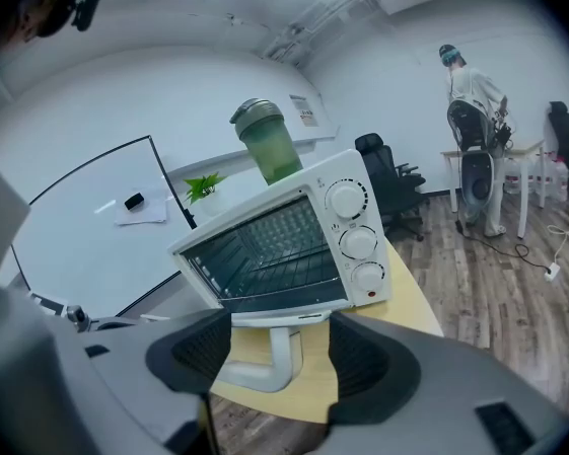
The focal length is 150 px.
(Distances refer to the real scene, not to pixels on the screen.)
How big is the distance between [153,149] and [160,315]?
3.877 ft

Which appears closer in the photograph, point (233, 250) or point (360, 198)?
point (360, 198)

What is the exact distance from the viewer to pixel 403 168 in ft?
6.745

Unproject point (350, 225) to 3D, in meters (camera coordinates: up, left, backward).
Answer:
(0.003, -0.087, -0.194)

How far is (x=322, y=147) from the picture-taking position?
2.361m

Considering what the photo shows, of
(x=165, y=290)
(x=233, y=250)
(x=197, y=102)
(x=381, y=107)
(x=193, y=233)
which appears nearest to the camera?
(x=193, y=233)

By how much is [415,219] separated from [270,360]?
2.198 m

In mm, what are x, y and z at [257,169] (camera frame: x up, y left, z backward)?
(634, 297, -1610)

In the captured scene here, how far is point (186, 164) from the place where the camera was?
1024 mm

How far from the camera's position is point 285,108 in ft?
5.873

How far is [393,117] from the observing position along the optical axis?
5.935ft

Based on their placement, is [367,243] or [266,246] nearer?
[367,243]

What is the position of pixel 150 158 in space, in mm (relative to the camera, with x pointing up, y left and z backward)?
(447, 838, -736)

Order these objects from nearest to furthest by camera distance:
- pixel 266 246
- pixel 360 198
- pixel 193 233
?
pixel 360 198, pixel 193 233, pixel 266 246

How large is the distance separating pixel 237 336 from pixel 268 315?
0.109m

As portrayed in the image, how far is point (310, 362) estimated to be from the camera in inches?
8.09

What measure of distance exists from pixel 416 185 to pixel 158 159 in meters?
2.690

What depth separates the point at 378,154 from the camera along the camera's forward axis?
63.61 inches

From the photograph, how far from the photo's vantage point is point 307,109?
83.14 inches

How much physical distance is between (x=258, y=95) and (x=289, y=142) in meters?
1.962

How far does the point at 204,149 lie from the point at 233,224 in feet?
4.067

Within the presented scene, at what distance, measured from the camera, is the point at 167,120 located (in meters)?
0.922

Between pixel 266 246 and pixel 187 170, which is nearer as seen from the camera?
pixel 266 246
